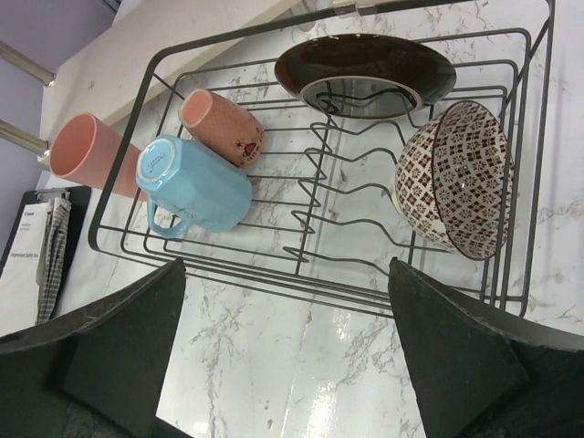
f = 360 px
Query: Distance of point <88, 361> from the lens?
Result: That's 7.8 centimeters.
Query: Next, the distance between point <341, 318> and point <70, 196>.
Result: I get 53.1 centimeters.
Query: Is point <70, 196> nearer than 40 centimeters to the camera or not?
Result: No
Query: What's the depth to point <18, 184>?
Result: Maybe 68.9 centimeters.
